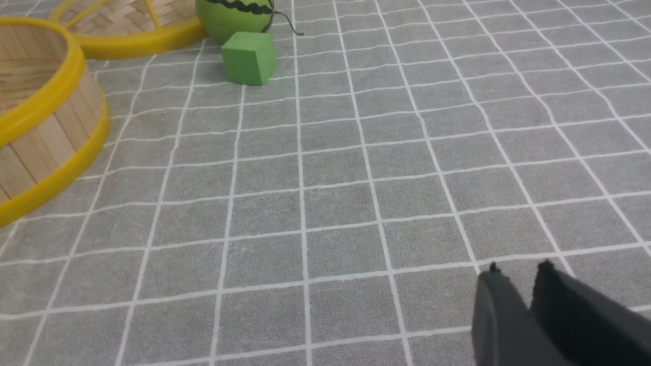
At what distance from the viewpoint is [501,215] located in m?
0.295

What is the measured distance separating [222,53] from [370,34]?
163 mm

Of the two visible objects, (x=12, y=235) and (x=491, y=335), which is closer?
(x=491, y=335)

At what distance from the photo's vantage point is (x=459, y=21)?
506 mm

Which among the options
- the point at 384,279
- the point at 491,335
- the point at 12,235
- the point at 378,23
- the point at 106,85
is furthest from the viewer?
the point at 378,23

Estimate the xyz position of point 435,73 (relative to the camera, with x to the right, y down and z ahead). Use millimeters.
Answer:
(101, -100, 432)

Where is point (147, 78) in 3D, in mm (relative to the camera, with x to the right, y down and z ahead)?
(-171, -100, 459)

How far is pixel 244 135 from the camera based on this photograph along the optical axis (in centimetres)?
38.1

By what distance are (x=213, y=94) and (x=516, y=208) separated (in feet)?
0.909

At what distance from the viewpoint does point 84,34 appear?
19.90 inches

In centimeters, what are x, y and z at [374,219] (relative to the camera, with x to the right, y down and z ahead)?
(3.1, 2.4, 30.0)

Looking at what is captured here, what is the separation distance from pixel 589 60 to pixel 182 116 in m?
0.367

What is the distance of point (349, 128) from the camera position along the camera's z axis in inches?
14.89

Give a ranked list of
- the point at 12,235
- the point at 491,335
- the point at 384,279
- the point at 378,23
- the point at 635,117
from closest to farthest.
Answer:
the point at 491,335 → the point at 384,279 → the point at 12,235 → the point at 635,117 → the point at 378,23

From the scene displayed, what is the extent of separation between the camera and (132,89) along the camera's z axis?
0.445 metres

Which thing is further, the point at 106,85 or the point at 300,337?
the point at 106,85

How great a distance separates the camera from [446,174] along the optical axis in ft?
1.075

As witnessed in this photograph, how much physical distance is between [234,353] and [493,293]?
0.177 meters

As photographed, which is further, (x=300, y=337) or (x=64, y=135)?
(x=64, y=135)

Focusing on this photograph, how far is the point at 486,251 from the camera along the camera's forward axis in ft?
0.899

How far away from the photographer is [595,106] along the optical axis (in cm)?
37.5

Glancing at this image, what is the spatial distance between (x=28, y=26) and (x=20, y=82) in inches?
2.02

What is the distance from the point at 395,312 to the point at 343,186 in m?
0.106
